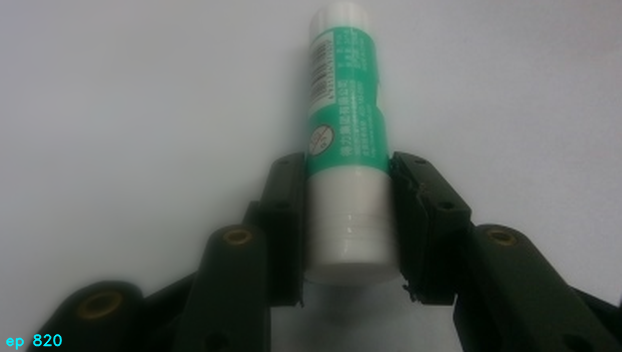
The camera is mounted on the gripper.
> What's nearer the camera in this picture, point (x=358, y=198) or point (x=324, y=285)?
Looks like point (x=358, y=198).
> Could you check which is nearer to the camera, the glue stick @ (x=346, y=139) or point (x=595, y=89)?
The glue stick @ (x=346, y=139), I think.
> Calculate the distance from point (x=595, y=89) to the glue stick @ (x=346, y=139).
About 12.2 cm.
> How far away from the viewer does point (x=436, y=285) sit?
Approximately 7.3 cm.
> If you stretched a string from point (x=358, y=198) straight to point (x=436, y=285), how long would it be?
Estimated: 2.5 cm.
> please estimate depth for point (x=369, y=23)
It's roughly 11.6 cm from the lens.
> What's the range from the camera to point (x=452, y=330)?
Roughly 9.8 cm.
